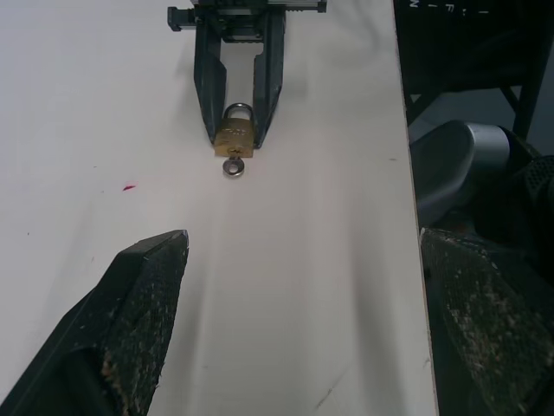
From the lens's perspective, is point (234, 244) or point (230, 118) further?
point (230, 118)

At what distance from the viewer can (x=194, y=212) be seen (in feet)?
0.61

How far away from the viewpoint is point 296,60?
24.6cm

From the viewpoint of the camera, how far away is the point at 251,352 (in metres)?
0.15

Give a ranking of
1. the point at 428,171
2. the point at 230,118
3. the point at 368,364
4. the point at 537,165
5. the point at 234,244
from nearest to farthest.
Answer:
the point at 368,364
the point at 234,244
the point at 230,118
the point at 537,165
the point at 428,171

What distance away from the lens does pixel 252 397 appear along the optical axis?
14.2cm

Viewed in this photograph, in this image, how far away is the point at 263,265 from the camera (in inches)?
6.72

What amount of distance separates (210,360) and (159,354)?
0.08m

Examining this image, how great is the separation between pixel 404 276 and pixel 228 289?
0.282 ft

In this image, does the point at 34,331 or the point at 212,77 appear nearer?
the point at 34,331

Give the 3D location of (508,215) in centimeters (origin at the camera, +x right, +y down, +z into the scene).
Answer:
(20.3, 0.5, 29.6)

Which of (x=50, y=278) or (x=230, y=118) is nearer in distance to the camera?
(x=50, y=278)

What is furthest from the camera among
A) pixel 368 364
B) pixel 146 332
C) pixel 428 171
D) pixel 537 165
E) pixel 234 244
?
pixel 428 171

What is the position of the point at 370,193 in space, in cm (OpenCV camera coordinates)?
(5.1, -0.9, 18.9)

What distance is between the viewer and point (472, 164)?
338 mm

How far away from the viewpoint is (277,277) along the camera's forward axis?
0.17 meters

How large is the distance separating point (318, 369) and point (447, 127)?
326 mm

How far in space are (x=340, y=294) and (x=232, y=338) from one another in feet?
0.18

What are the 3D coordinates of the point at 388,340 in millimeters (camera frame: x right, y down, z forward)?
(50, 59, 152)

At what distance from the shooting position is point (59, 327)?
0.197 feet

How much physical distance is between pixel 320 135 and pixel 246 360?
0.438 ft

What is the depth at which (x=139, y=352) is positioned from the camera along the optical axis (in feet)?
0.22

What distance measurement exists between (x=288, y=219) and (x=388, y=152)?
74 mm
